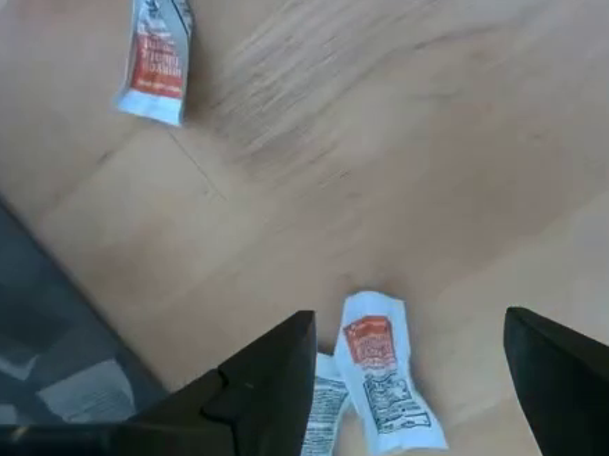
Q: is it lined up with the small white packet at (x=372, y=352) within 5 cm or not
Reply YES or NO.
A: YES
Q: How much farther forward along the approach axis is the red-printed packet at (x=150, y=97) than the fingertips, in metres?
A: 0.035 m
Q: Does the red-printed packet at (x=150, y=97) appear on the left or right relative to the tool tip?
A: Left
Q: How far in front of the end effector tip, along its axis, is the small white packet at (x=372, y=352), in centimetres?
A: 3.0 cm
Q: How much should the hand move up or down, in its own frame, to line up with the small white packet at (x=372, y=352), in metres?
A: Down 0.028 m
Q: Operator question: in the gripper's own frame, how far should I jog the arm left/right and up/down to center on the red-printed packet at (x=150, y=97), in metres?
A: Left 0.070 m; up 0.052 m
